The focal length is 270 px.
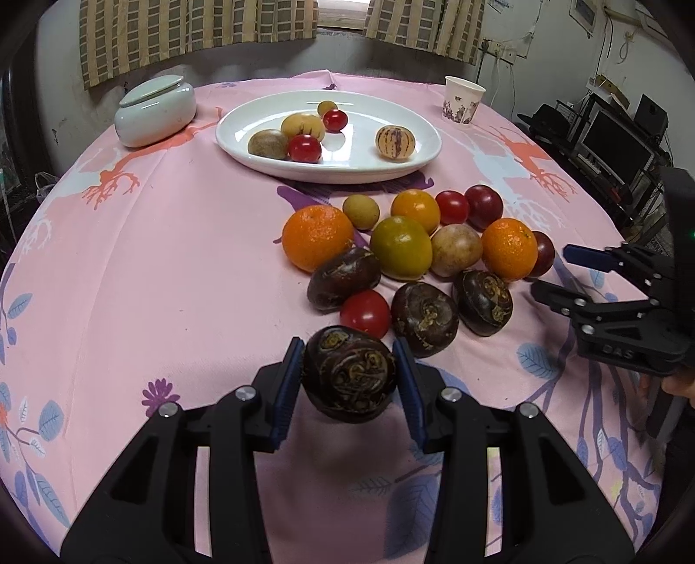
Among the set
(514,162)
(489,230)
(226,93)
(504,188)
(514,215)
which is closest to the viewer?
(489,230)

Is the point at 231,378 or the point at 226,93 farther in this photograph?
the point at 226,93

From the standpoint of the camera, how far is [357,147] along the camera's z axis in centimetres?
27.8

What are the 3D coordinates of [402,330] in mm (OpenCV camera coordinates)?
(28, 29, 134)

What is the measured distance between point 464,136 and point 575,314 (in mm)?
337

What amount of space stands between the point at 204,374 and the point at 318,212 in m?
0.12

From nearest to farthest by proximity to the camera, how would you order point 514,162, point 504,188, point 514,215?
point 514,215 → point 504,188 → point 514,162

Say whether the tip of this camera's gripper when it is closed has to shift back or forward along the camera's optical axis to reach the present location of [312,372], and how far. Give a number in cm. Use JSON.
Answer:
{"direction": "back", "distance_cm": 3.0}

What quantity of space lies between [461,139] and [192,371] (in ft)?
1.42

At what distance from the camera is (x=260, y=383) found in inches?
3.29

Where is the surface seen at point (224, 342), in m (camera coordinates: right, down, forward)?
(-0.070, 0.038, 0.138)

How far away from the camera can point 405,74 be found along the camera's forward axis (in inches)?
33.63

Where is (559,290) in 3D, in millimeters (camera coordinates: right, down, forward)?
(150, 11, 146)

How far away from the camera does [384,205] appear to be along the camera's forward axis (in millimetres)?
223

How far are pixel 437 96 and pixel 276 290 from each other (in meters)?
0.57

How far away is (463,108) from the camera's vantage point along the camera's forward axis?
353mm

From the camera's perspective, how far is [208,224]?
0.19m

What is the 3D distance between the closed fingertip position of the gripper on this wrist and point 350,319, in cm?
1.3

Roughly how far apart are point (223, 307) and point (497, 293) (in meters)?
0.17

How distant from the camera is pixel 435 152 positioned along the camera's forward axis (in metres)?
0.24

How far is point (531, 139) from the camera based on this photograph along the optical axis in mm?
974

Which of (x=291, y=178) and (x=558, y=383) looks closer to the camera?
(x=558, y=383)

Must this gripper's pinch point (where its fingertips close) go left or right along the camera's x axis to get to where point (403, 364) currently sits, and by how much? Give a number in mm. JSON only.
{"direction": "right", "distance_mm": 21}

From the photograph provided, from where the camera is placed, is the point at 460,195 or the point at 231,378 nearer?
the point at 231,378

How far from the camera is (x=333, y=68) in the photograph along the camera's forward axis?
0.80 metres

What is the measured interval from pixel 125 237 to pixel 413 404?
0.792 feet

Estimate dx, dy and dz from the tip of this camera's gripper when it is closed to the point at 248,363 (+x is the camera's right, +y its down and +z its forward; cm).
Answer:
(-5.4, 1.4, 0.3)
